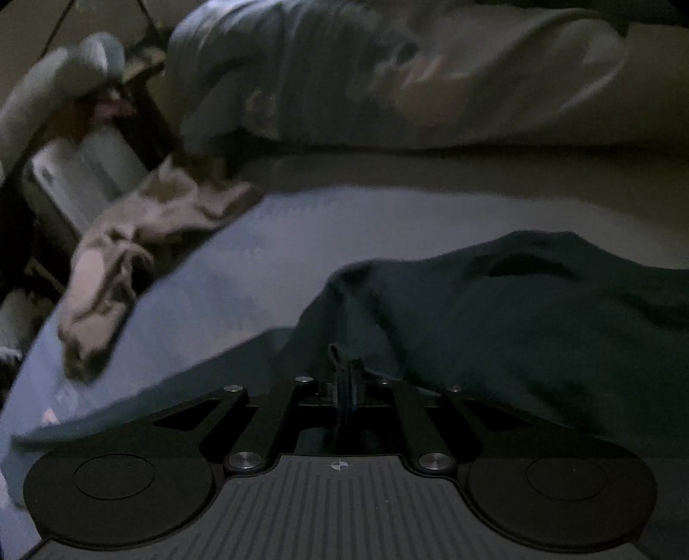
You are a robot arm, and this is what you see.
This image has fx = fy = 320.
the camera and the point at column 492, row 146 more than 50 cm apart? True or false?
Answer: False.
How long would a straight line from the point at column 162, row 155 to the point at column 492, row 146 be?
Answer: Roughly 100.7 cm.
I'm trying to figure out if the point at column 162, row 155 or the point at column 546, row 147 is closer to the camera. Which?
Answer: The point at column 546, row 147.
Now determine: the point at column 429, row 450 or the point at column 89, row 399, which is farther from the camera?
Answer: The point at column 89, row 399.
